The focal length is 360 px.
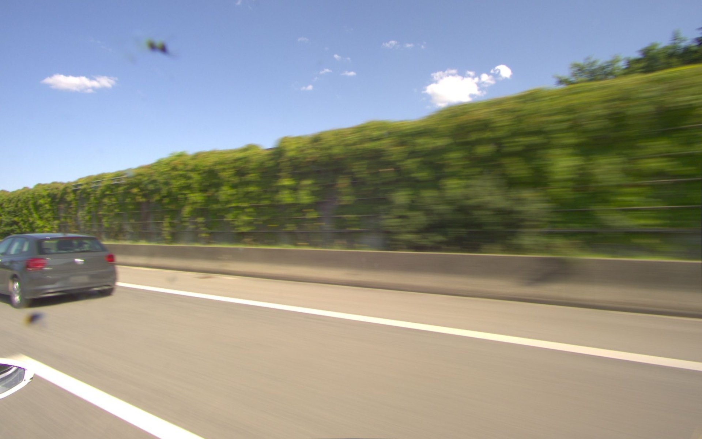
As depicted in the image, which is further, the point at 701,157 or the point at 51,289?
the point at 701,157

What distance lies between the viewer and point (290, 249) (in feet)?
35.0

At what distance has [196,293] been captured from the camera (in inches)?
330

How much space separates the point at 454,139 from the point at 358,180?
3317 millimetres

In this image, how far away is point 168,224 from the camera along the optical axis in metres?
17.0

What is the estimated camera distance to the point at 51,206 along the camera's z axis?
79.1ft

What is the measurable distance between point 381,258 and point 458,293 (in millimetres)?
2083

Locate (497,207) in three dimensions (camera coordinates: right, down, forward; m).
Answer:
(3.55, -0.43, 8.75)

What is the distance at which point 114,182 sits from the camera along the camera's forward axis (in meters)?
19.4

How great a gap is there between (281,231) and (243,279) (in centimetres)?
275

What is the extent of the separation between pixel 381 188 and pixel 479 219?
3096 millimetres

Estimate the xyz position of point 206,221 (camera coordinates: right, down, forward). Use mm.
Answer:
(-6344, -202, 15669)

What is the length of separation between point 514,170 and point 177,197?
14374mm

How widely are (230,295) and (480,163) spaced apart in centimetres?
692

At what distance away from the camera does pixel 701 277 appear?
593cm

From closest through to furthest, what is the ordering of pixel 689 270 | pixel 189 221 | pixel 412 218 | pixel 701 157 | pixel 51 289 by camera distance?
pixel 689 270 < pixel 51 289 < pixel 701 157 < pixel 412 218 < pixel 189 221

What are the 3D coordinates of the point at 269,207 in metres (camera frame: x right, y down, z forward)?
(-3.09, -0.66, 13.50)

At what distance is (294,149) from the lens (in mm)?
12501

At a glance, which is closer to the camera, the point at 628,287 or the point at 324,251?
the point at 628,287

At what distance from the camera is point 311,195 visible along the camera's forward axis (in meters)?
12.3

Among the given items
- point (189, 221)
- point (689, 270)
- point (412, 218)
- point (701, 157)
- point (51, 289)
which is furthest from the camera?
point (189, 221)

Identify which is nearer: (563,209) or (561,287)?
(561,287)

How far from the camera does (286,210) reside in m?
13.2
